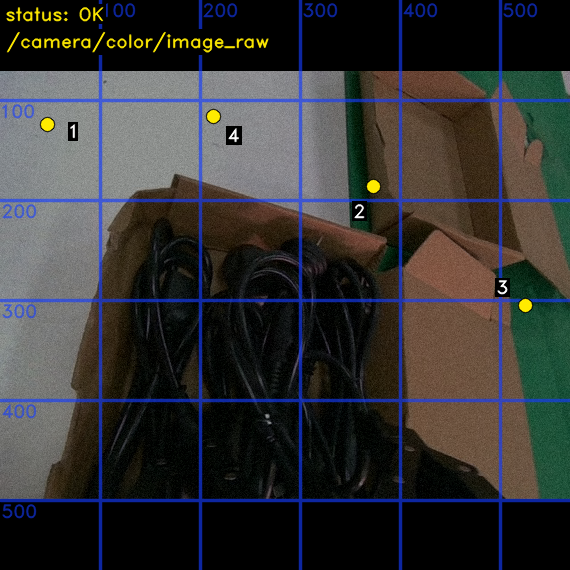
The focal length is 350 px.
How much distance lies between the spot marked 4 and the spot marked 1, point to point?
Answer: about 130 mm
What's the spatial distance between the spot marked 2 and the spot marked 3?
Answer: about 283 mm
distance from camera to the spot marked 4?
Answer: about 314 mm
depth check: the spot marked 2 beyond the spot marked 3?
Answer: no
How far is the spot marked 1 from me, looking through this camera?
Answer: about 243 mm
